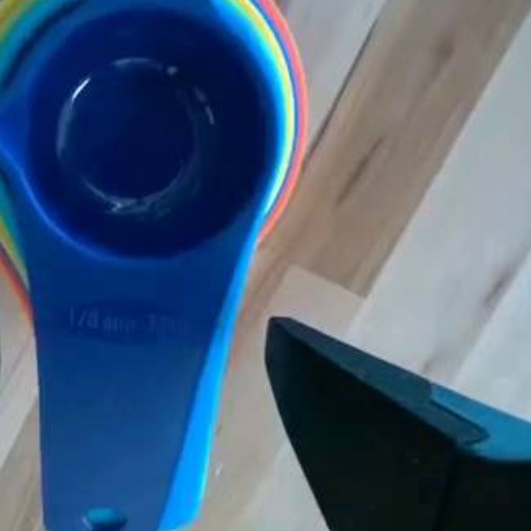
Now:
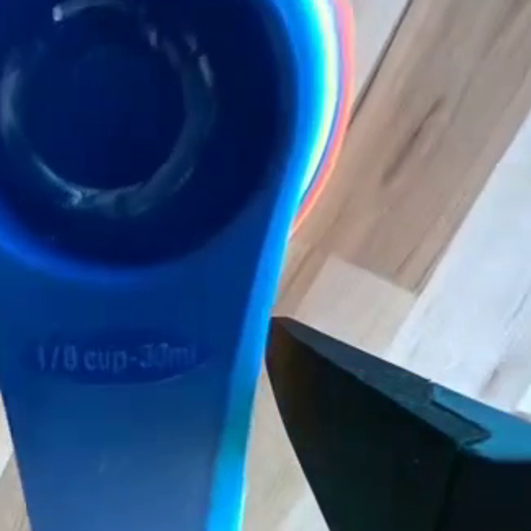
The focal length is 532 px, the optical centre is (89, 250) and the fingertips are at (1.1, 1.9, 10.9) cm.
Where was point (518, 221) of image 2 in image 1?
[443, 239]
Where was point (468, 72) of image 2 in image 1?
[402, 118]
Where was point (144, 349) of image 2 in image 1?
[148, 318]
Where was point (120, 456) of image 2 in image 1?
[121, 402]
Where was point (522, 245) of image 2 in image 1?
[446, 259]
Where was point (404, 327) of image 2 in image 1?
[354, 324]
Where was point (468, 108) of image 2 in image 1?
[402, 147]
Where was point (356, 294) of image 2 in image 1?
[315, 296]
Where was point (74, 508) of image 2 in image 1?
[83, 443]
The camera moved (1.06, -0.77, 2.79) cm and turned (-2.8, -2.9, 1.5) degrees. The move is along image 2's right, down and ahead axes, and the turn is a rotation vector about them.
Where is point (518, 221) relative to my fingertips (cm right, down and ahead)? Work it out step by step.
In image 1: (443, 239)
Lens distortion: small
Corrected for the turn = (443, 239) rotated by (2.8, 2.9, -1.5) degrees = (483, 202)
Disparity in x = 483 − 518 = -35 px
Pixels from centre = 483 − 89 = 394 px
Depth = (focal length × move right − pixels from centre × move ahead) ÷ disparity = (532 × 1.06 − 394 × 2.79) ÷ (-35) = (563.92 − 1099.26) ÷ (-35) = -535.34 ÷ (-35) = 15.3 cm
Right of the camera ≈ 12.5 cm
Down from the camera ≈ -0.8 cm
From the fingertips = (right, down, depth) − fingertips = (12.5, -0.8, 15.3) − (1.1, 1.9, 10.9) = (11.4, -2.7, 4.4) cm
Between the fingers? no
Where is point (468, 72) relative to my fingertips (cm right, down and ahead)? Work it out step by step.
In image 1: (402, 118)
Lens distortion: small
Corrected for the turn = (402, 118) rotated by (2.8, 2.9, -1.5) degrees = (440, 76)
Disparity in x = 440 − 468 = -28 px
Pixels from centre = 440 − 89 = 351 px
Depth = (focal length × move right − pixels from centre × move ahead) ÷ disparity = (532 × 1.06 − 351 × 2.79) ÷ (-28) = (563.92 − 979.29) ÷ (-28) = -415.37 ÷ (-28) = 14.8 cm
Right of the camera ≈ 10.7 cm
Down from the camera ≈ -5.0 cm
From the fingertips = (right, down, depth) − fingertips = (10.7, -5.0, 14.8) − (1.1, 1.9, 10.9) = (9.6, -6.9, 3.9) cm
Between the fingers? no
